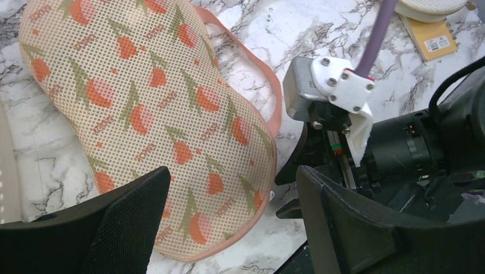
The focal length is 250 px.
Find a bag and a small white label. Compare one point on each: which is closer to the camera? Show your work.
Bag: at (118, 55), depth ≈ 23.6 cm
Small white label: at (438, 43), depth ≈ 41.4 cm
Compare the depths: 23.6 < 41.4
Answer: bag
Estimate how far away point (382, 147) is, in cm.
19.1
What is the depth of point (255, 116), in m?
0.267
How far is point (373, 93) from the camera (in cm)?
37.2
